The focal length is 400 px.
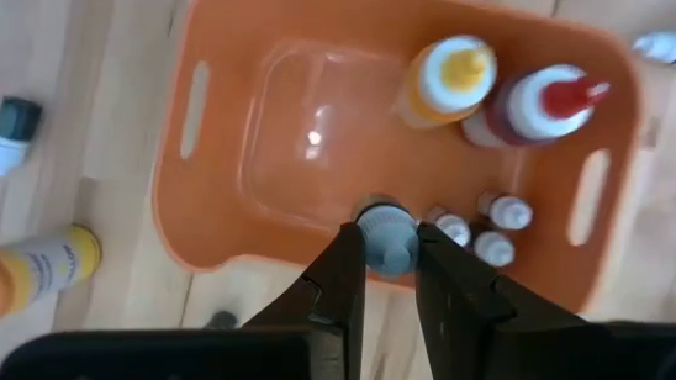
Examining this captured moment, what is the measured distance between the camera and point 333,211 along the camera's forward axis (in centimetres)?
25.6

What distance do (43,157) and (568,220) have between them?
313 millimetres

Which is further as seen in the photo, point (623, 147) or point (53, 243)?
point (53, 243)

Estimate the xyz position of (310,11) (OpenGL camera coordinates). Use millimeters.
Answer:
(-14, 94, -210)

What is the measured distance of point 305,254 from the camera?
0.741ft

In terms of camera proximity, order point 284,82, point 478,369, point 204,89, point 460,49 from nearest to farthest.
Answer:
point 478,369
point 460,49
point 204,89
point 284,82

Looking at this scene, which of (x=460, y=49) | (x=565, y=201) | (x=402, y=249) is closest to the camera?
(x=402, y=249)

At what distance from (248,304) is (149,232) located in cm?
7.9

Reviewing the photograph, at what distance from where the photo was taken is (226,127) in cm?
23.3

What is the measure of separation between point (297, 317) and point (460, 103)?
0.120 m

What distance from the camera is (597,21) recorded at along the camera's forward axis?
0.238 metres

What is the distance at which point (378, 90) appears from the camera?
0.812 feet

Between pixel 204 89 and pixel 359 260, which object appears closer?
pixel 359 260

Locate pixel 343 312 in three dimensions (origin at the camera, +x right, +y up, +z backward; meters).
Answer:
(0.001, -0.019, -0.063)

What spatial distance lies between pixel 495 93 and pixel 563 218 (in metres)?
0.079

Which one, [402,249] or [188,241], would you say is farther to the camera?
[188,241]

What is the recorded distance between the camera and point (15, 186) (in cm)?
26.6

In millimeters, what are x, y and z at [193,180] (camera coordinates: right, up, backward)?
(-73, 5, -207)

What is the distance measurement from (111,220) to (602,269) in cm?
28.0

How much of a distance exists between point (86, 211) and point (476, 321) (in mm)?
272

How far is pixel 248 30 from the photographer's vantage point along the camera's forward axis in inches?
8.48

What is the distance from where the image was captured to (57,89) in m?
0.258

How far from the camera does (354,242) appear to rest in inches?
3.68
